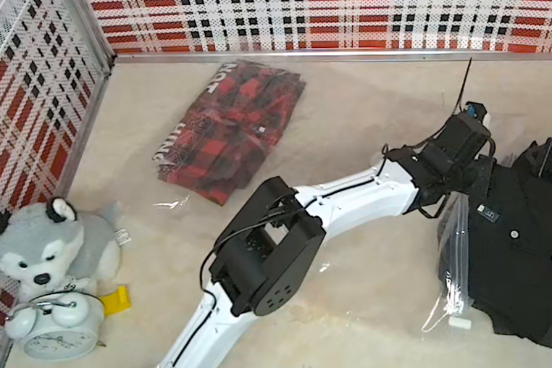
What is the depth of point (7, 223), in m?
0.734
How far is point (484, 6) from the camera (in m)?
1.203
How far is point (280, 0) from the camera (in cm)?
117.8
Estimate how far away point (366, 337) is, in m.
0.842
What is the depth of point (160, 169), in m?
1.015
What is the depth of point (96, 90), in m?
1.245
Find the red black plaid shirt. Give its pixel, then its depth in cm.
(216, 145), 103.9 cm
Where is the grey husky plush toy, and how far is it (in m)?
(51, 246), 0.743 m
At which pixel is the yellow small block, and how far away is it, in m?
(120, 301), 0.855 m
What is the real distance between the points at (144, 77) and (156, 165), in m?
0.281
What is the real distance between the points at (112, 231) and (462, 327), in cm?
61.5
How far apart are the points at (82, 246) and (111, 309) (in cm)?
14.3
